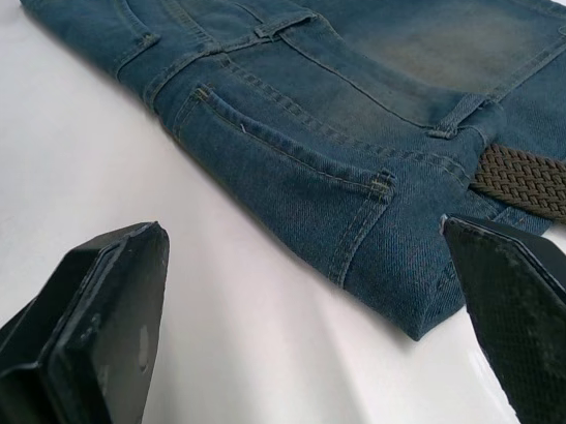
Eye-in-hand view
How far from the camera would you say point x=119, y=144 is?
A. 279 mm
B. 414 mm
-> A. 279 mm
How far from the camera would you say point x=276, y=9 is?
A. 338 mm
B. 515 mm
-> A. 338 mm
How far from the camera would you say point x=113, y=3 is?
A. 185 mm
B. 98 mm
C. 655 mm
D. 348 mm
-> D. 348 mm
